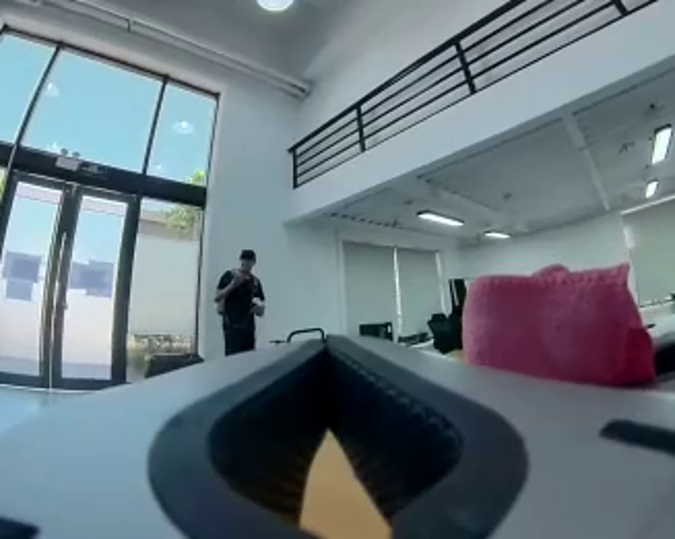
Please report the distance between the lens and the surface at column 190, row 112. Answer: 3938 mm
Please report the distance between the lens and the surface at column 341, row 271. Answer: 5231 mm
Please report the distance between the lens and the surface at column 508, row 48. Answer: 2277 mm
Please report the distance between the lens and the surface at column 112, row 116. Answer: 3194 mm
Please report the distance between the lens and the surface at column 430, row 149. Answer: 2934 mm
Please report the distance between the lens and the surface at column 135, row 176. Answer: 3469 mm
